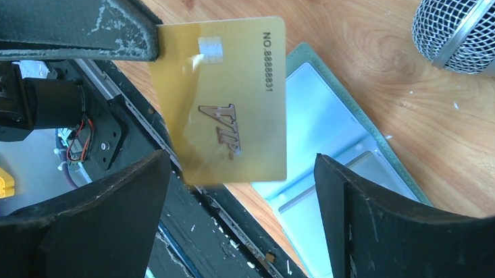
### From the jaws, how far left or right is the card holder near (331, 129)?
2.3 inches right

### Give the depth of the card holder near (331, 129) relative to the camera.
7.7 inches

